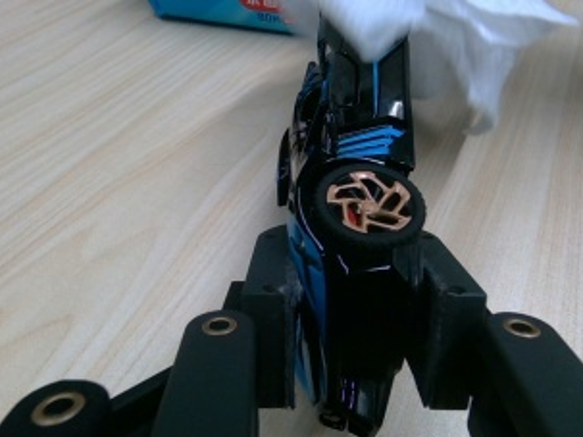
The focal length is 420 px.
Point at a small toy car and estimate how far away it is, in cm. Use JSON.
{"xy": [349, 195], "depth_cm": 8.3}
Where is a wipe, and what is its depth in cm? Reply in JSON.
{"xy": [468, 33], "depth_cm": 11.5}
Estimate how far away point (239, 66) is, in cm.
23.2
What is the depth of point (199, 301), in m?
0.140
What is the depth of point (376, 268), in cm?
7.7
